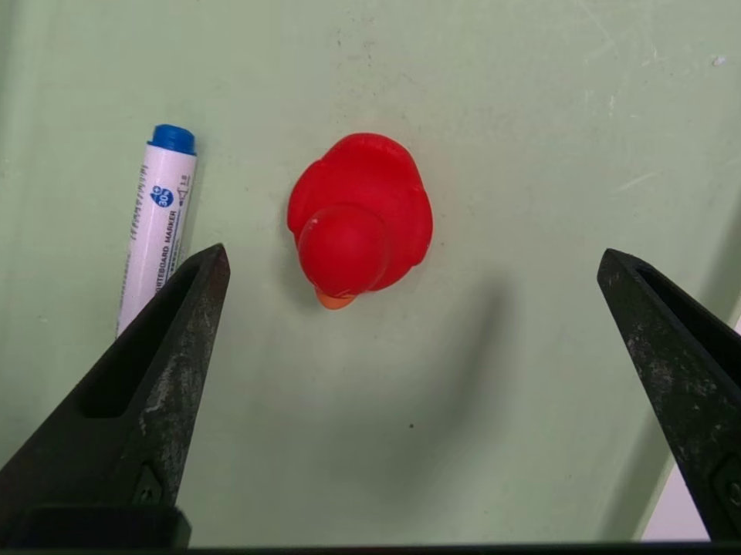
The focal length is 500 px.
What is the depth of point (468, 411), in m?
0.180
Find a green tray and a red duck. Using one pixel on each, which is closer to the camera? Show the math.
Green tray: pixel (502, 432), depth ≈ 18.0 cm
Red duck: pixel (358, 220), depth ≈ 13.9 cm
Comparison: 13.9 < 18.0
Answer: red duck
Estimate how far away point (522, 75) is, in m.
0.162
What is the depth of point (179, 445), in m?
0.087
